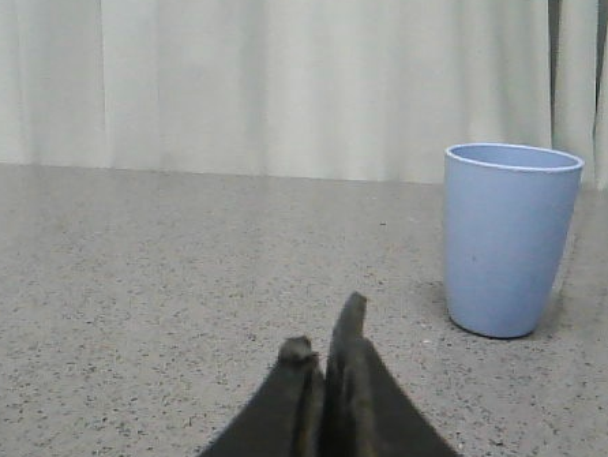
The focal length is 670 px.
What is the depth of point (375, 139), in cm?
79.2
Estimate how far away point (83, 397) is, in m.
0.317
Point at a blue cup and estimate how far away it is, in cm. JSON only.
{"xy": [509, 238], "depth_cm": 37.1}
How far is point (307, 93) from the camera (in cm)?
76.8
